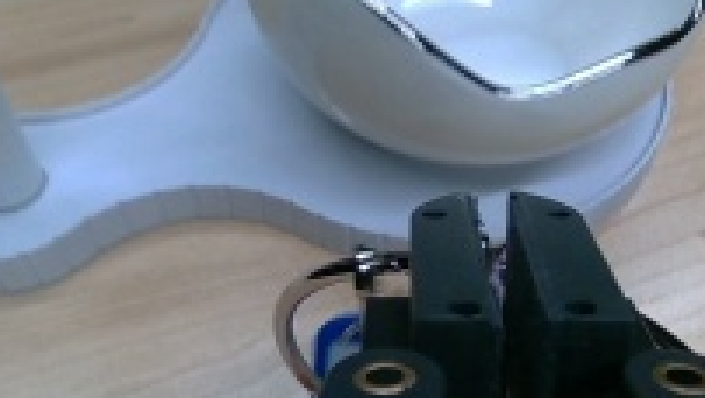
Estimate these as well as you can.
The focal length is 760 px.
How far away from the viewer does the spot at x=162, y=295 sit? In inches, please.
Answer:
8.9 in
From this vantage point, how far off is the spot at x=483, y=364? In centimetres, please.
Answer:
8.0 cm
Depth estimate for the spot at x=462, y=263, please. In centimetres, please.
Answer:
9.2 cm
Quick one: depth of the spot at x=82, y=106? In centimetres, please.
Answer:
25.2 cm
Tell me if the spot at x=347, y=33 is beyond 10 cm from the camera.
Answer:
yes
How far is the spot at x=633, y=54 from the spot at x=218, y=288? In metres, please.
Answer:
0.133 m
